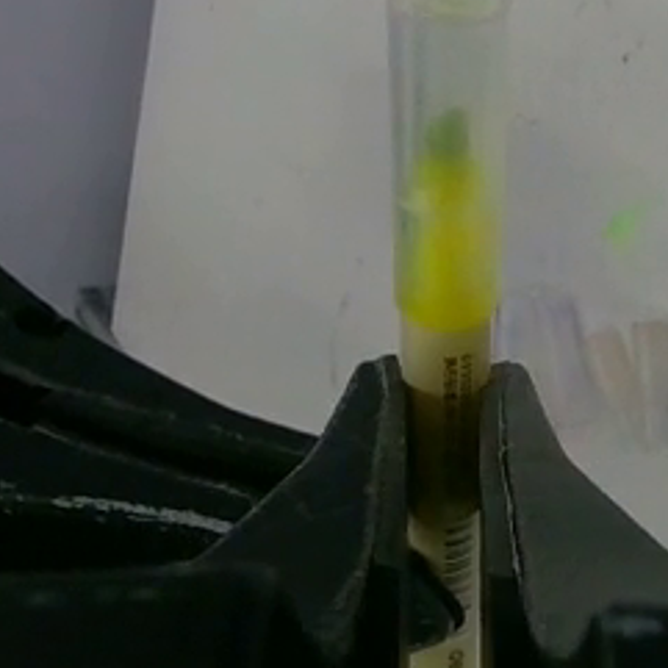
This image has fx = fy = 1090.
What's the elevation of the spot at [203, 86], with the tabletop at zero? It's 0.000 meters up.
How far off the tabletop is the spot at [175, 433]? Its height is 0.166 meters.
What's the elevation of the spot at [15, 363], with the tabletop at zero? Its height is 0.183 meters.
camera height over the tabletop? The camera is at 0.226 meters.
